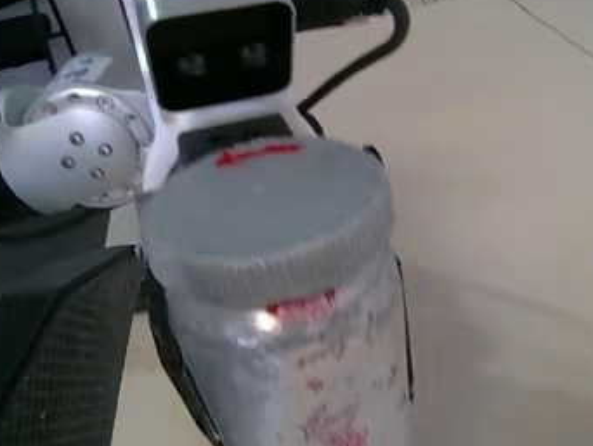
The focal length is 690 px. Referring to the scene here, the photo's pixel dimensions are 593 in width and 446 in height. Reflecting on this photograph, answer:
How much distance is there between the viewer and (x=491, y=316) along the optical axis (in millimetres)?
332

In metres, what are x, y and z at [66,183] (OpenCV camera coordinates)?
(-0.099, -0.017, 0.299)

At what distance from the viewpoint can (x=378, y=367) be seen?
146 mm

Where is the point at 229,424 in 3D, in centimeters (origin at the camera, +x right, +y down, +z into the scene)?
(-1.4, 4.3, 14.9)

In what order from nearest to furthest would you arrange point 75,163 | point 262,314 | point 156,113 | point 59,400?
point 59,400, point 262,314, point 156,113, point 75,163

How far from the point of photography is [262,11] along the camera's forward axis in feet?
0.602

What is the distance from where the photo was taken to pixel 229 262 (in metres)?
0.126

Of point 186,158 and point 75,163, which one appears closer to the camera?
point 186,158

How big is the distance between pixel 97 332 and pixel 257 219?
0.056 metres

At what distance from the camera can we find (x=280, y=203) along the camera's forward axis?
0.140 meters

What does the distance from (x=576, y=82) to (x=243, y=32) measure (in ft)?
1.366

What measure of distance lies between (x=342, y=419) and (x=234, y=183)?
0.183 ft

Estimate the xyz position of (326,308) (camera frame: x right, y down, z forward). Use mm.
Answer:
(6, 16, 131)

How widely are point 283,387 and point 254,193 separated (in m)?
0.040

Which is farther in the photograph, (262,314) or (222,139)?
(222,139)

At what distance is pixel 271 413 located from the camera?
0.142 m

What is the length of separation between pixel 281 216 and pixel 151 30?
74mm

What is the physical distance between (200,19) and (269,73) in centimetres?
2.8

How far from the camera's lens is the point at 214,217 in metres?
0.141

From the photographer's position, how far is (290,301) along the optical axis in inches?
5.04

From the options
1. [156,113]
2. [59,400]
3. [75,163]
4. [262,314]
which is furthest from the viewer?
[75,163]

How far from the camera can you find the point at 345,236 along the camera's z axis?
12.8cm
